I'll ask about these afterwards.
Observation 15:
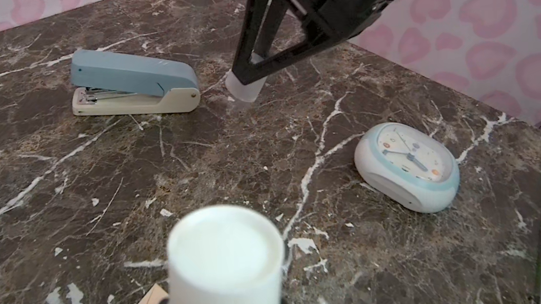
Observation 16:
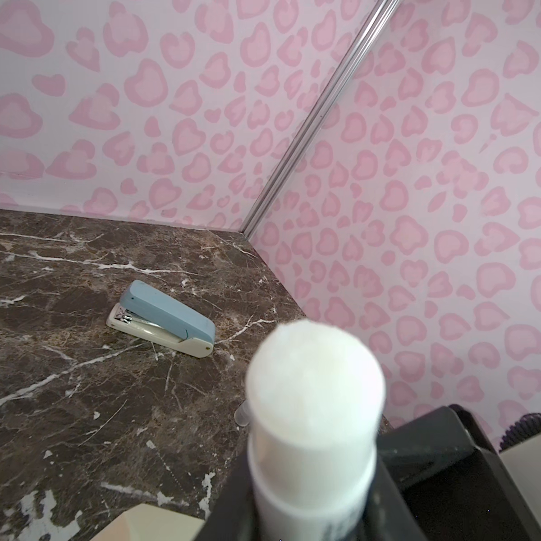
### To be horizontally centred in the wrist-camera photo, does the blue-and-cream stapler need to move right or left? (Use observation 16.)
Right.

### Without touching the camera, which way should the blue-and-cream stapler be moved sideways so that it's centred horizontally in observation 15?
Right.

